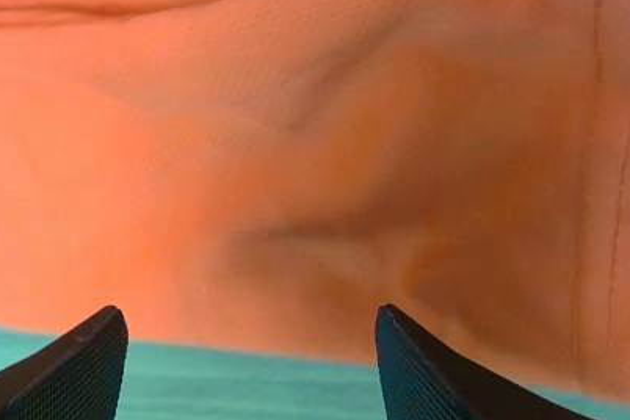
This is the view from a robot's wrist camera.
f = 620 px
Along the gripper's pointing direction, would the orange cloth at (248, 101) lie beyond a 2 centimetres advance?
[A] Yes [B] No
[A]
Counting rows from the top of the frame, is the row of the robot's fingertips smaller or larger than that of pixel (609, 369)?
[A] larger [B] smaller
[B]
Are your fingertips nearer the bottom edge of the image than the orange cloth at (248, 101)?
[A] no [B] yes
[B]
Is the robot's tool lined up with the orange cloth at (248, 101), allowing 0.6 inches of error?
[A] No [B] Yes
[A]
